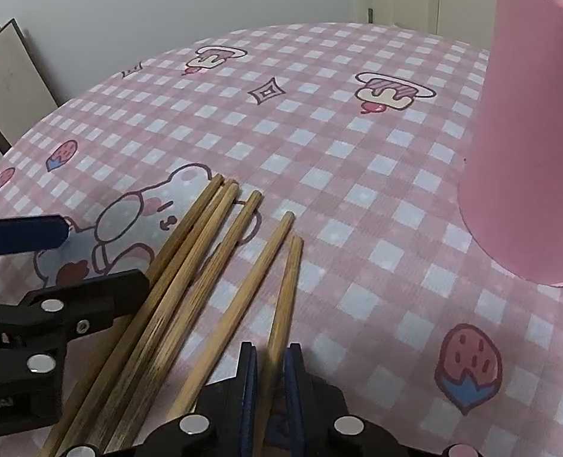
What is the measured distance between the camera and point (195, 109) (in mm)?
233

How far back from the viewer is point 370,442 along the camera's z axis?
68 millimetres

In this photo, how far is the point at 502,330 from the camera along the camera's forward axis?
11.9 cm

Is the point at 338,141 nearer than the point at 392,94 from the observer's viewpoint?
Yes

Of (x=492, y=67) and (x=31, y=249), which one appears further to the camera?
(x=31, y=249)

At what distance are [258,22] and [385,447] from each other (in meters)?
1.628

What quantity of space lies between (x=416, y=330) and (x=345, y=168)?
0.087 meters

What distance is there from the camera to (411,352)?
0.393ft

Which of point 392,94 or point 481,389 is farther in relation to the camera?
point 392,94

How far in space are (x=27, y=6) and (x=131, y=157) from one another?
1.392 m

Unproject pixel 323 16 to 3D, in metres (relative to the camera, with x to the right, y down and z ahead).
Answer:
(0.190, -0.956, 1.461)

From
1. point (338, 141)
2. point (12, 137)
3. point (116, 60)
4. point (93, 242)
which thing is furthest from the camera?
point (116, 60)

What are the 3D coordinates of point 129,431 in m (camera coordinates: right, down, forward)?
(-0.054, 0.072, 0.110)

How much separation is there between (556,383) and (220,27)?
1584 mm

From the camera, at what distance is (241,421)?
7.8 centimetres

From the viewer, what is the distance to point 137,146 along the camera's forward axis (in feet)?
0.711

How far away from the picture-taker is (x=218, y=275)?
0.149 metres

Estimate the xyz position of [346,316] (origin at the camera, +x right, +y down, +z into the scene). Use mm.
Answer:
(24, 32, 132)

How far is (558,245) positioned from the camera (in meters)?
0.110

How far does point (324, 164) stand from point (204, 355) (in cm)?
10.8

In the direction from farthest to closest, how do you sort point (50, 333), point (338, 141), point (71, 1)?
point (71, 1), point (338, 141), point (50, 333)

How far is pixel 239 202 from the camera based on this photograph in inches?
6.85

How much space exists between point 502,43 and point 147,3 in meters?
1.472
